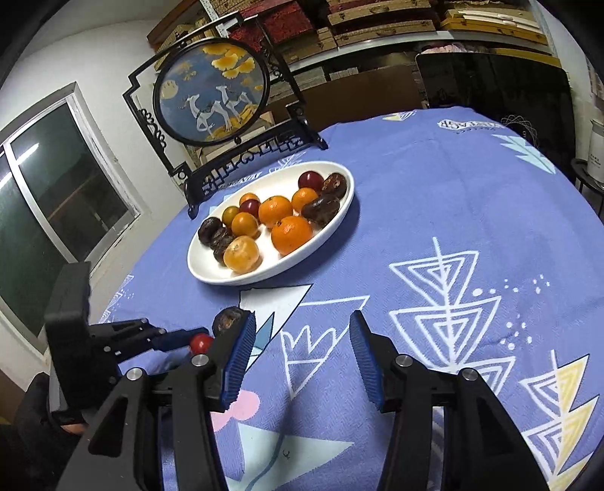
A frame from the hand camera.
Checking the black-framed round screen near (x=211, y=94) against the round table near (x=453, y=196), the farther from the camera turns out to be the black-framed round screen.
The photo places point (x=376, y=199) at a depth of 286 mm.
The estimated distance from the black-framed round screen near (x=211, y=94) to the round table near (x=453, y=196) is 573 mm.
